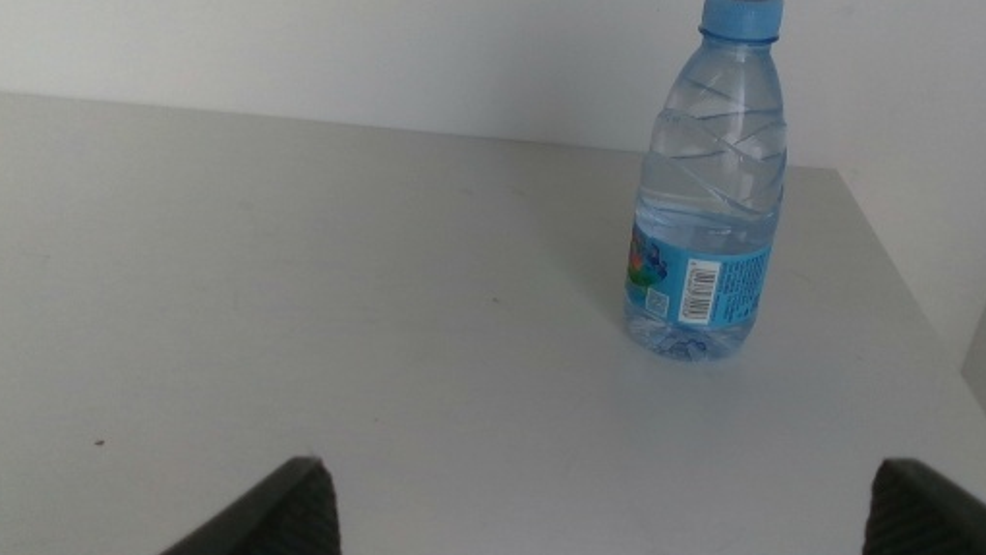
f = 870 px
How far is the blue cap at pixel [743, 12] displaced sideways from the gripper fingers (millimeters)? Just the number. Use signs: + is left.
-64
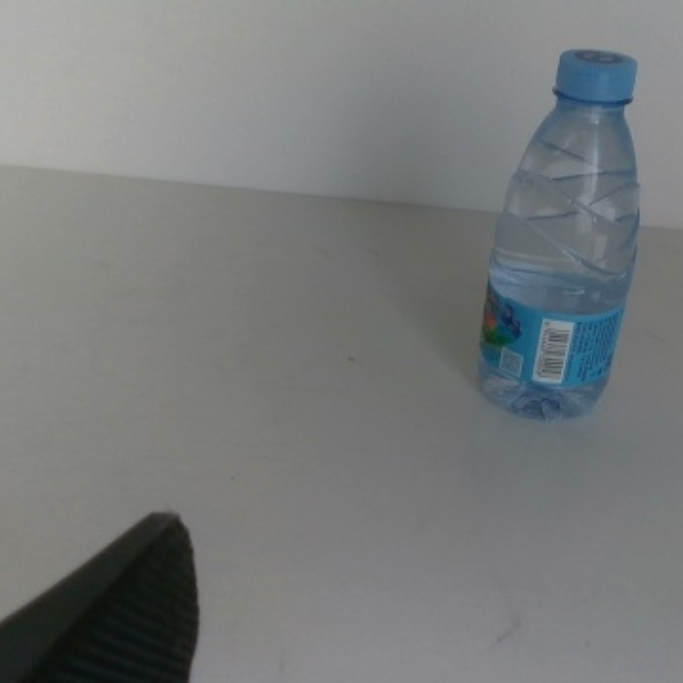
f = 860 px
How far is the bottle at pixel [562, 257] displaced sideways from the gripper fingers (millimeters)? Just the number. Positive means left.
-58
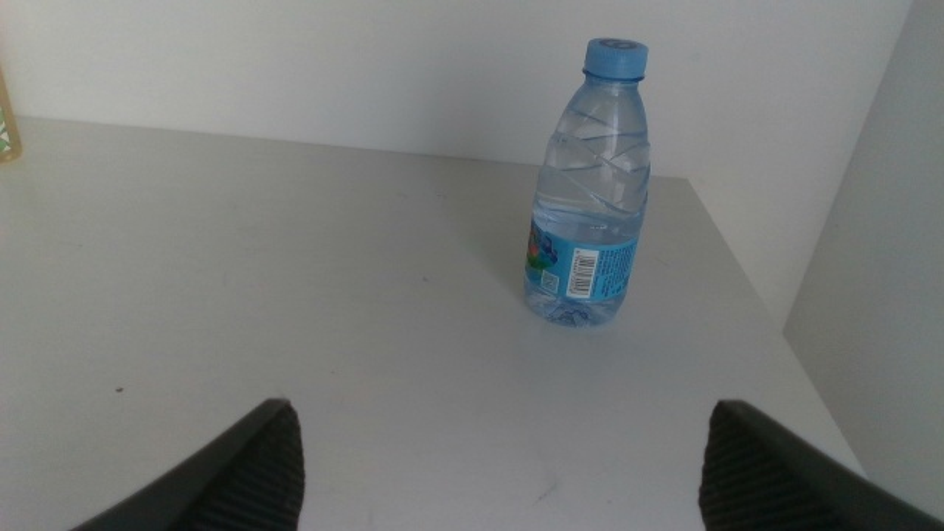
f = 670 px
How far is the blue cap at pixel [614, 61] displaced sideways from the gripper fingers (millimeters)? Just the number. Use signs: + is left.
-66
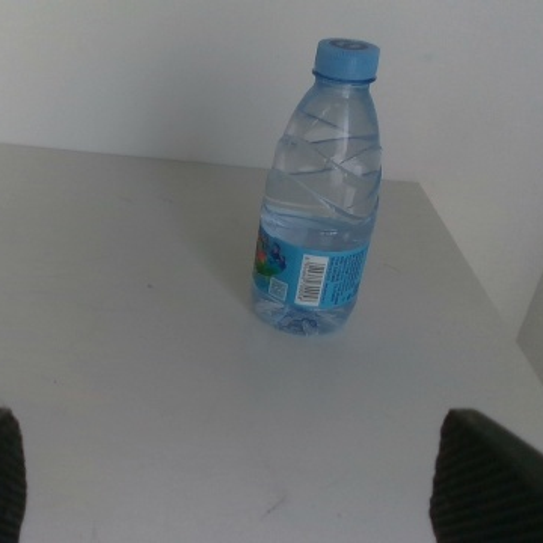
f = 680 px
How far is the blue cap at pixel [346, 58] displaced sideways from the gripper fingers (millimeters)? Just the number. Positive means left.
-67
